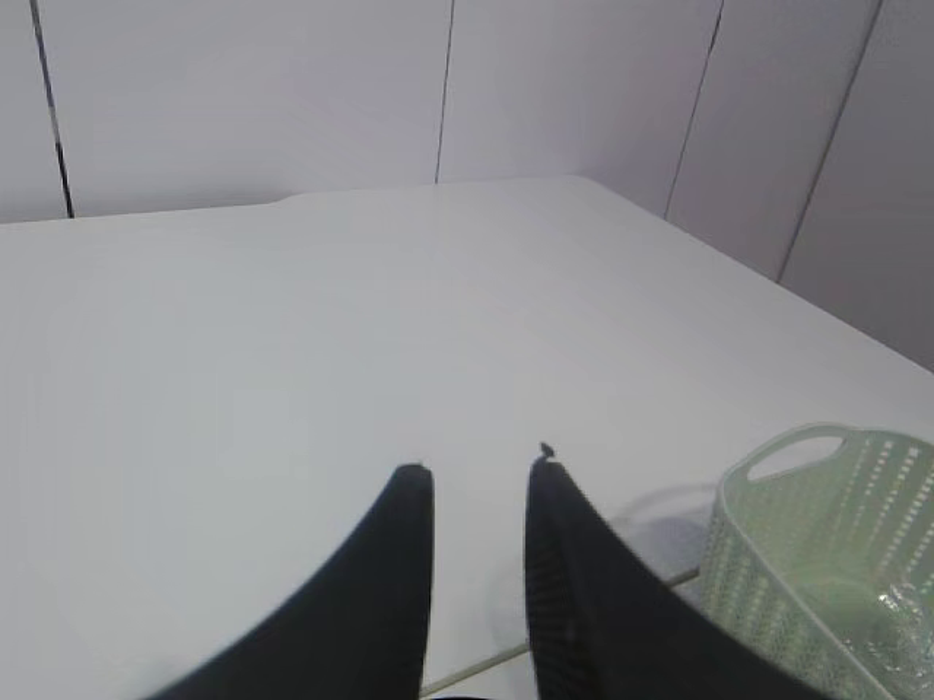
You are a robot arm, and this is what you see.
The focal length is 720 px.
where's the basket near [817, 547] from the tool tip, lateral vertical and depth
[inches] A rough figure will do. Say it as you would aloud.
right seven inches; down seven inches; forward nine inches
